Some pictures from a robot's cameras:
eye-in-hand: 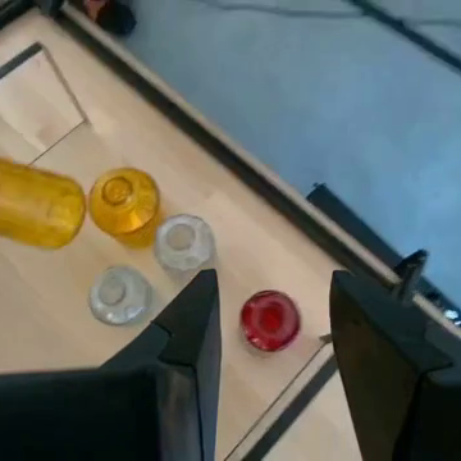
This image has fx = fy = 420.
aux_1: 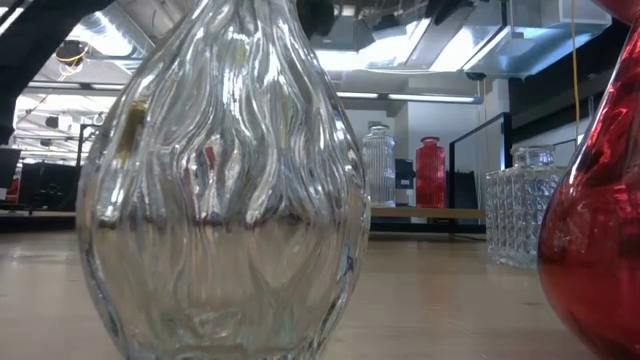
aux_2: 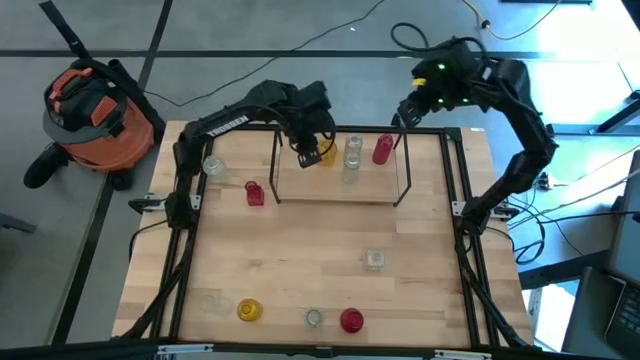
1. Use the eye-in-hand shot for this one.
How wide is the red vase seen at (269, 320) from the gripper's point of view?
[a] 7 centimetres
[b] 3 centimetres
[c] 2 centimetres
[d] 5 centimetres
d
